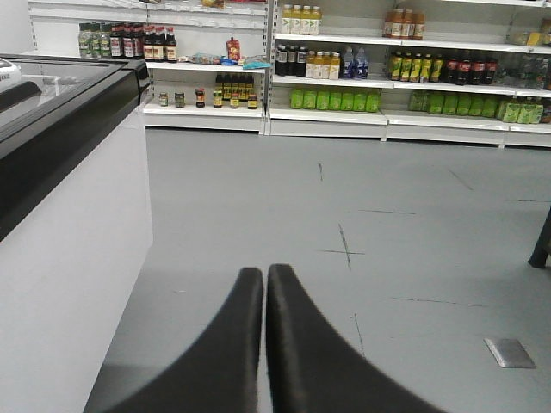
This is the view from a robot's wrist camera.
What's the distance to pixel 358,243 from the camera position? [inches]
75.0in.

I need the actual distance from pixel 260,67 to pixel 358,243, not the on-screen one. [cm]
168.1cm.

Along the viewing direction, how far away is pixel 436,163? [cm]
287.8cm.

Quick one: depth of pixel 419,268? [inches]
68.9in.

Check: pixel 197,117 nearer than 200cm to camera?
No.

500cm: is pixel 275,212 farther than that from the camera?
No.

